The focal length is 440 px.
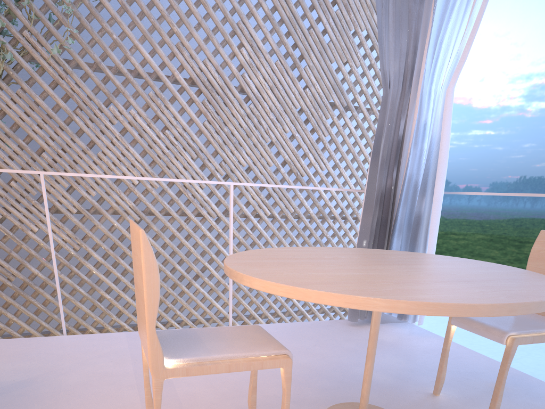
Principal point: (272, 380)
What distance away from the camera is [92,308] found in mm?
2971

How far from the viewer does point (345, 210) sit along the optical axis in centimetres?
350

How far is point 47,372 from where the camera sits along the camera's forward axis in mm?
1149

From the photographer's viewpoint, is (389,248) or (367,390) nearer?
(367,390)

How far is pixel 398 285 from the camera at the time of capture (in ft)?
2.18

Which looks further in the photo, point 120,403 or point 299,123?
point 299,123

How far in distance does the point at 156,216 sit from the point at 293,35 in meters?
1.47

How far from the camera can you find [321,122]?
10.3 feet

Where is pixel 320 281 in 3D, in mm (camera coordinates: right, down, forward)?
(72, -150, 662)

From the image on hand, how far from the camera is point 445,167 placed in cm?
138

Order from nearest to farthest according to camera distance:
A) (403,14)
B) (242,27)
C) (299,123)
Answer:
(403,14), (242,27), (299,123)

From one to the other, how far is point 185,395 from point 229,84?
258 centimetres

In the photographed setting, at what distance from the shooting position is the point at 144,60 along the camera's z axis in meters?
2.59

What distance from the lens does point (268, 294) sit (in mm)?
3549

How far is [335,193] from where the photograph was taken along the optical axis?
3.41m

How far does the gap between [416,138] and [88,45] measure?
80.4 inches

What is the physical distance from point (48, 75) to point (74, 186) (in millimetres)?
1548

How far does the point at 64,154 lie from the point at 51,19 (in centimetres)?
66

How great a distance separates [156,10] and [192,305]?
240cm

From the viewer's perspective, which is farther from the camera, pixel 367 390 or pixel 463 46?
pixel 463 46

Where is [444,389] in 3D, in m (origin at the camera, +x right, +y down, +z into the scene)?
(0.46, 0.02, 1.17)

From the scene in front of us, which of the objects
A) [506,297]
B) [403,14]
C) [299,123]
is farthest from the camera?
[299,123]

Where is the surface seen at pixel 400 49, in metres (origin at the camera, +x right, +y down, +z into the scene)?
(0.40, -1.04, 1.38)
